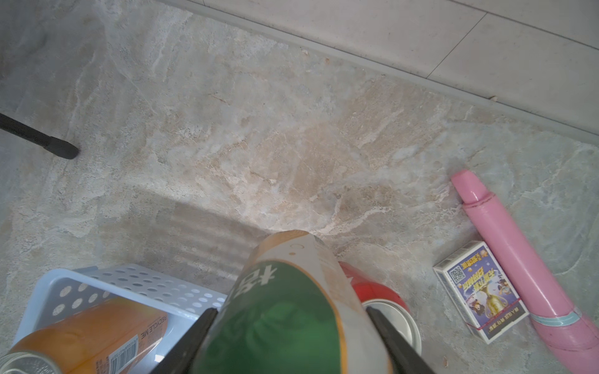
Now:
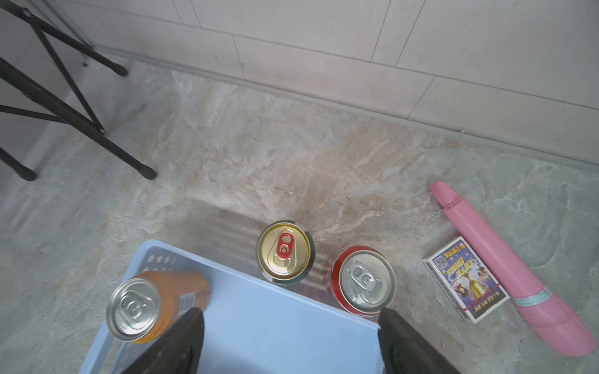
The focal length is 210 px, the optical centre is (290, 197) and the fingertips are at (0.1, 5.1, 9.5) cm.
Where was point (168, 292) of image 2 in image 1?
[80, 361]
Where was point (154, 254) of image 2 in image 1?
[70, 284]
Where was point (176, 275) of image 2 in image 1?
[104, 316]
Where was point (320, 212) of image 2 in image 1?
[311, 207]
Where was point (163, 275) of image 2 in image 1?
[75, 329]
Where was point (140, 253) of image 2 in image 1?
[43, 289]
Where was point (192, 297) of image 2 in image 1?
[134, 343]
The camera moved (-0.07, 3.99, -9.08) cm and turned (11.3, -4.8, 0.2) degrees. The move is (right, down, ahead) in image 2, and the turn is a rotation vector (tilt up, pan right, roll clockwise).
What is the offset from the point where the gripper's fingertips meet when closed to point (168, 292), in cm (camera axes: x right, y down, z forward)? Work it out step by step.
Match in image 1: (80, 361)
Lens distortion: small
With the camera's turn undone = (80, 361) rotated by (-11.3, 4.8, -0.2) degrees = (78, 422)
Disparity in y = 422 − 292 = 130 px
Pixels from centre = 422 − 197 = 225 px
Depth = (focal length × move down − pixels from centre × move ahead) ÷ disparity = (210 × 3.99 − 225 × (-9.08)) ÷ 130 = (837.9 − (-2043)) ÷ 130 = 2880.9 ÷ 130 = 22.2 cm
Right of the camera ≈ -12.9 cm
Down from the camera ≈ 9.3 cm
Offset = (right, down, depth) − fingertips = (-12.9, 9.3, 22.2) − (0.1, 5.1, 9.5) = (-13.0, 4.2, 12.7) cm
Between the fingers? no
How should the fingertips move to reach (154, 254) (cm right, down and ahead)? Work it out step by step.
Match in image 1: (70, 284)
Lens distortion: small
With the camera's turn undone = (70, 284) rotated by (-11.3, 4.8, -0.2) degrees = (84, 328)
Disparity in y = 328 − 254 = 74 px
Pixels from centre = 328 − 197 = 131 px
Depth = (focal length × move down − pixels from centre × move ahead) ÷ disparity = (210 × 3.99 − 131 × (-9.08)) ÷ 74 = (837.9 − (-1189.48)) ÷ 74 = 2027.38 ÷ 74 = 27.4 cm
Right of the camera ≈ -17.6 cm
Down from the camera ≈ 6.8 cm
Offset = (right, down, depth) − fingertips = (-17.6, 6.8, 27.4) − (0.1, 5.1, 9.5) = (-17.7, 1.7, 17.9) cm
Between the fingers? no
